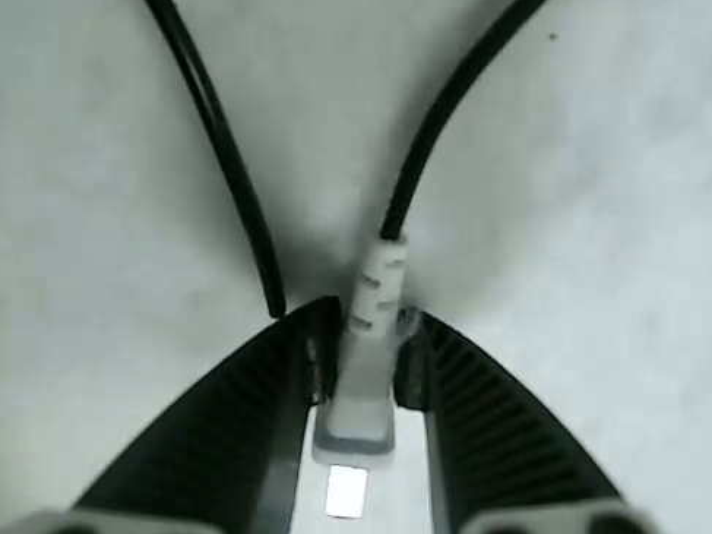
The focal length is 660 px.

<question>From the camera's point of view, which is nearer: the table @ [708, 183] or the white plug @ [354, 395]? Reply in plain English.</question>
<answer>The closer one is the table.</answer>
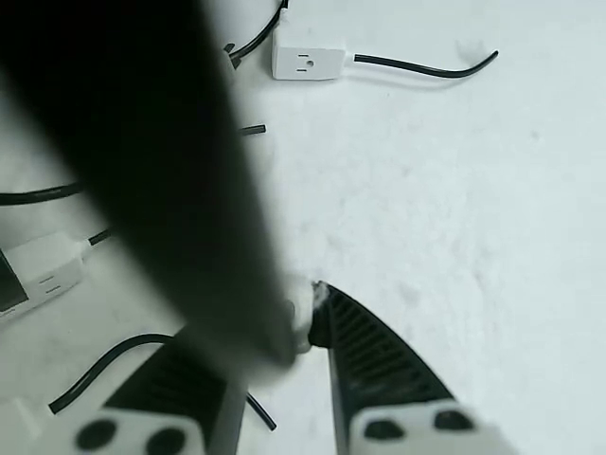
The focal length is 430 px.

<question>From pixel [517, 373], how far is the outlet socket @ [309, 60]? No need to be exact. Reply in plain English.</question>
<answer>About 9 in.</answer>
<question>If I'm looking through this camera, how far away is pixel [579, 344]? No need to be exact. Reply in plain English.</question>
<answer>About 10 in.</answer>
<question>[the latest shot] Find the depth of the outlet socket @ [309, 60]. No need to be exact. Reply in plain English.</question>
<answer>It's 11 in away.</answer>
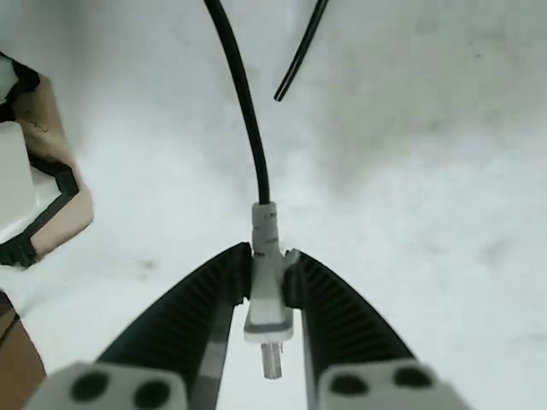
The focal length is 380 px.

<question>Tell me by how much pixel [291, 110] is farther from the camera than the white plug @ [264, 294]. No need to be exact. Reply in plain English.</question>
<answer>Pixel [291, 110] is 1 in farther back.</answer>
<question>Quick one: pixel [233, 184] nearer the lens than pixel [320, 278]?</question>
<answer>Nope</answer>
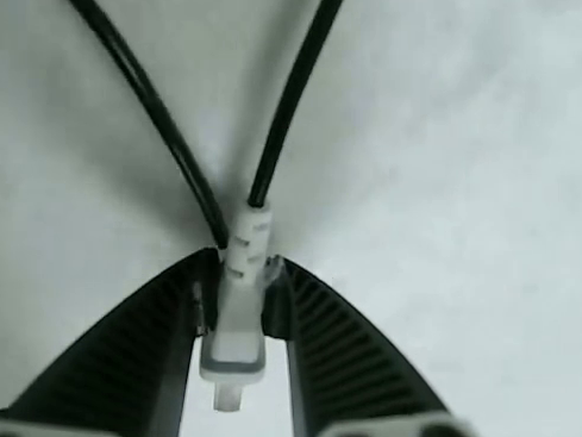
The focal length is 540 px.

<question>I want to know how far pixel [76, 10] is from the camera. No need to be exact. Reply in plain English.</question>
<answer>It's roughly 4 in from the lens.</answer>
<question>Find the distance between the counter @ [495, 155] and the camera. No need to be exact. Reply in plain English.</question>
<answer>The depth is 4 in.</answer>
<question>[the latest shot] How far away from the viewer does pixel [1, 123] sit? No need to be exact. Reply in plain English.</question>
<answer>The camera is 4 in from pixel [1, 123].</answer>
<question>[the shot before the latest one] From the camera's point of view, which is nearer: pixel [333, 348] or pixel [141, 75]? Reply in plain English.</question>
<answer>Pixel [333, 348] is nearer the lens.</answer>
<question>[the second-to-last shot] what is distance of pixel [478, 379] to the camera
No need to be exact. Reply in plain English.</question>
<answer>I'd estimate 7 in.</answer>
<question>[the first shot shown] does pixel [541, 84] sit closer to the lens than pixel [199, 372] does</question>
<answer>Yep</answer>
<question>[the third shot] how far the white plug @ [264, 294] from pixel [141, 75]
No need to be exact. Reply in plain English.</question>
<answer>That's roughly 4 in.</answer>
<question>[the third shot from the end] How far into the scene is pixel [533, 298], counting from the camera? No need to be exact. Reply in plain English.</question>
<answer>Roughly 10 in from the viewpoint.</answer>
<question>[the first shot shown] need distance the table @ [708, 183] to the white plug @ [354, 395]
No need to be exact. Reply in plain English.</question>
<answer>Looks like 3 in.</answer>
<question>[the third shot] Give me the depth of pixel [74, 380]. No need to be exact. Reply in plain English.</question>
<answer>It's 3 in away.</answer>
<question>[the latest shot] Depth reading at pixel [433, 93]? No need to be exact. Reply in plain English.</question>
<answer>Estimated at 4 in.</answer>
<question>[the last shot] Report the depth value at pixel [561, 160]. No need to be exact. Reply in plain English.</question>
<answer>About 4 in from the camera.</answer>
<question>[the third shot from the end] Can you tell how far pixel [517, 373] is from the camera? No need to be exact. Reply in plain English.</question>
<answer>Roughly 9 in.</answer>
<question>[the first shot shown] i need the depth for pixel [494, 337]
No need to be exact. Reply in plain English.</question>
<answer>I'd say 5 in.</answer>
